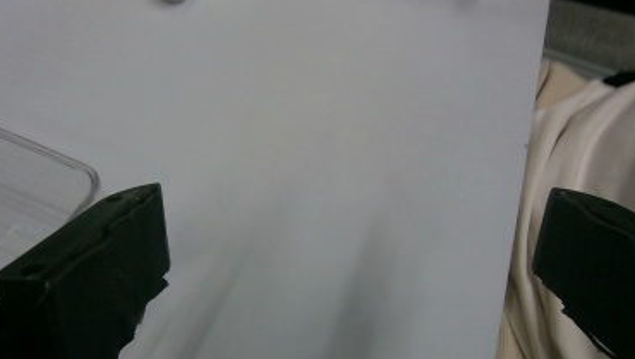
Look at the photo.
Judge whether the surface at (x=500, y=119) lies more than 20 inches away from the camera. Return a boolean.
False
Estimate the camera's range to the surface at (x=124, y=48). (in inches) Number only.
10.9
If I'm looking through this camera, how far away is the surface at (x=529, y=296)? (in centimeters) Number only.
23.9
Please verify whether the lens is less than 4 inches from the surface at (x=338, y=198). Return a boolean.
False
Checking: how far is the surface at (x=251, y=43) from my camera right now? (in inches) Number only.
11.3
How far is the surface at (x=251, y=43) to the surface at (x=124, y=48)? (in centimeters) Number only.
9.4
